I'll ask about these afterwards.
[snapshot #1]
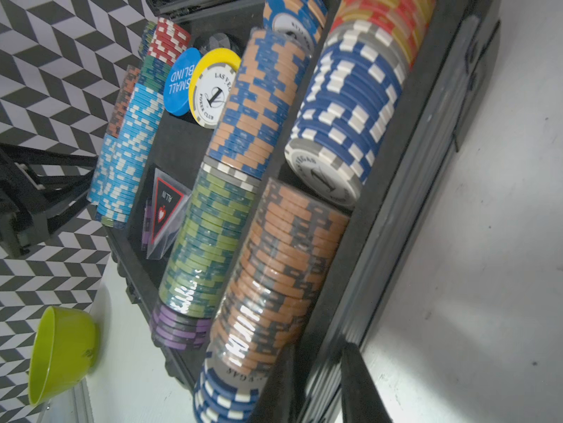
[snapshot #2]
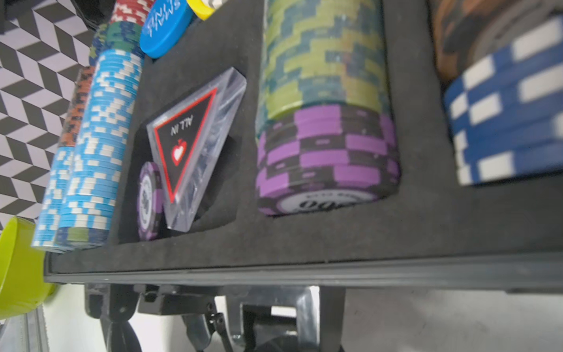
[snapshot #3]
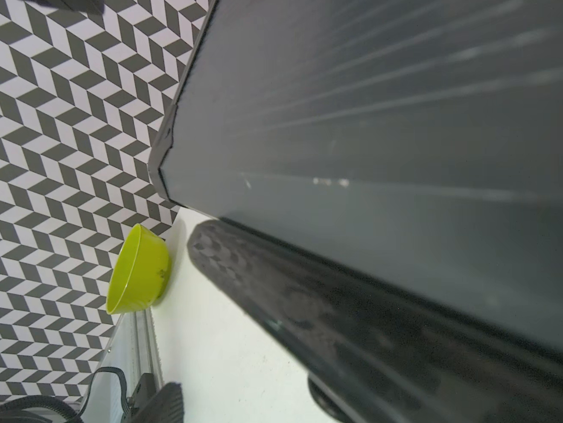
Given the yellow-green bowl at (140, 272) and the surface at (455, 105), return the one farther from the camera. the yellow-green bowl at (140, 272)
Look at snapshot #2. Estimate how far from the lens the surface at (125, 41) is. 17.5 cm
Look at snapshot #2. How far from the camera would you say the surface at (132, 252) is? 11.0 cm
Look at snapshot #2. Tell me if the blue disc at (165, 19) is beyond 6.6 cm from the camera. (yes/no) yes
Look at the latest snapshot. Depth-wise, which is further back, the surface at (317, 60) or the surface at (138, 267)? the surface at (138, 267)
